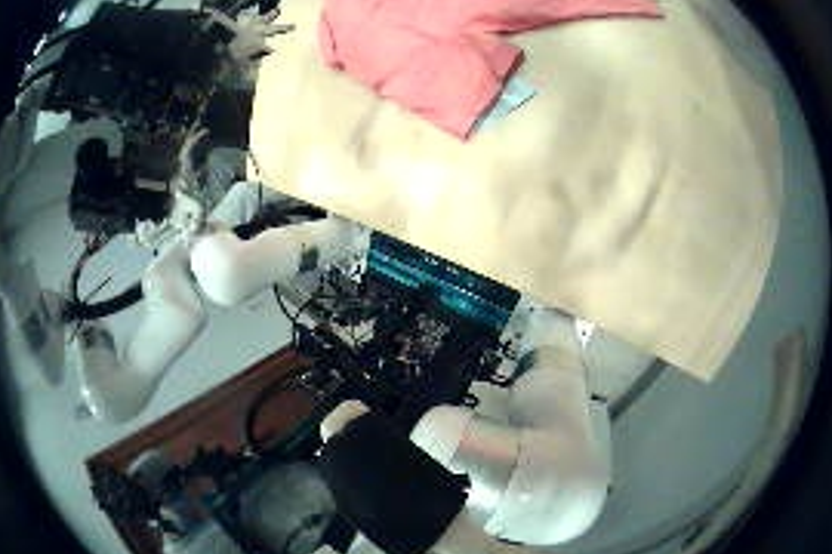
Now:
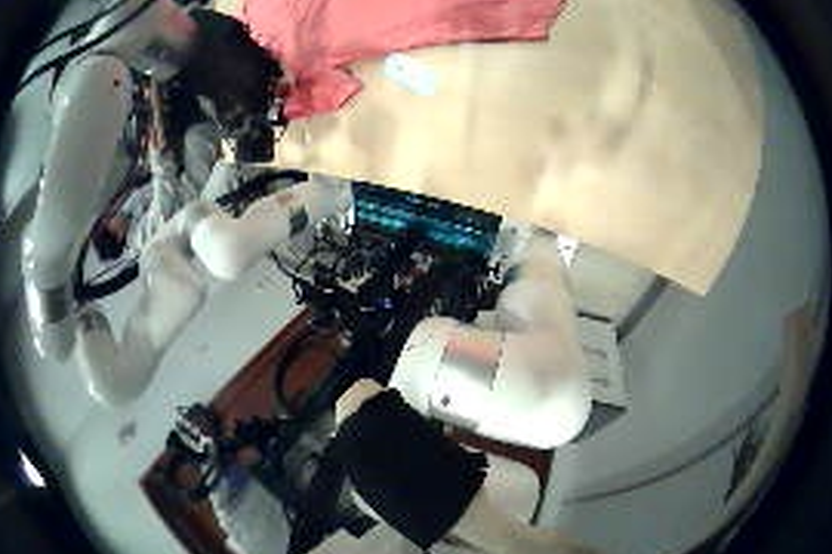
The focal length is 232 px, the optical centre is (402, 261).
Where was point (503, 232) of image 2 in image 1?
[520, 309]
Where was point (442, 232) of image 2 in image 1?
[454, 297]
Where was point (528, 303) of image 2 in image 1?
[546, 396]
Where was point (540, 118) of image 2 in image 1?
[574, 198]
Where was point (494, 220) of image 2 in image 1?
[512, 295]
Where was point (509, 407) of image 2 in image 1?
[519, 508]
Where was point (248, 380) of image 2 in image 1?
[219, 402]
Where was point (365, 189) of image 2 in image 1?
[383, 240]
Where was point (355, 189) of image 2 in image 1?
[373, 238]
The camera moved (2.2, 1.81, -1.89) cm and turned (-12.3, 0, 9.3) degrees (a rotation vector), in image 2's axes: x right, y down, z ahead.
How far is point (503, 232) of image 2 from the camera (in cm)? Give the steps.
Same point in image 1: (520, 309)
Lens distortion: too large to triangulate
Depth ~ 39.2 cm
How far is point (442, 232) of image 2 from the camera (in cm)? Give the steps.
Same point in image 1: (454, 297)
Lens distortion: small
Without the rotation = (454, 297) rotated by (12.3, 0, -9.3) degrees = (455, 238)
Parallax in x = 455 - 442 = 13 px
Pixels from centre = 455 - 402 = 53 px
Depth = (focal length * move right - pixels from centre * move ahead) / parallax = (232 * 2.2 - 53 * (-1.89)) / 13 = (510.4 - (-100.17)) / 13 = 610.57 / 13 = 47.0 cm
